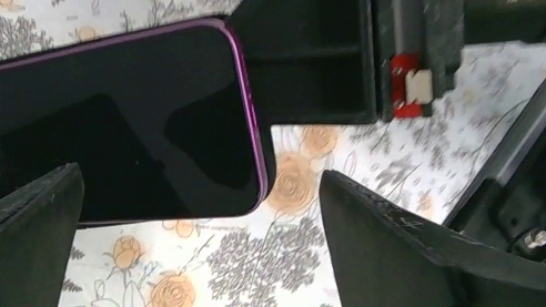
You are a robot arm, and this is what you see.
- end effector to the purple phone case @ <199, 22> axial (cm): 5
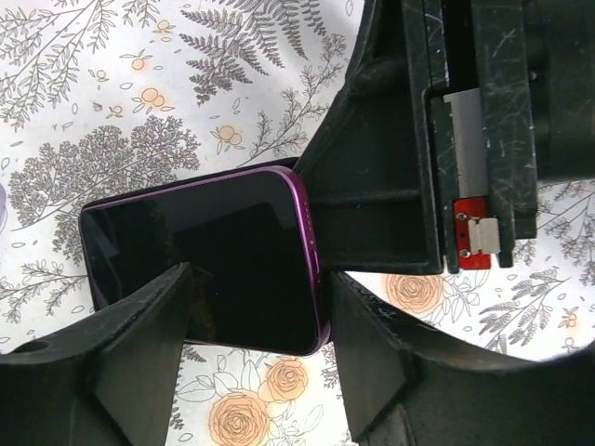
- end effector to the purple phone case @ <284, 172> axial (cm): 2
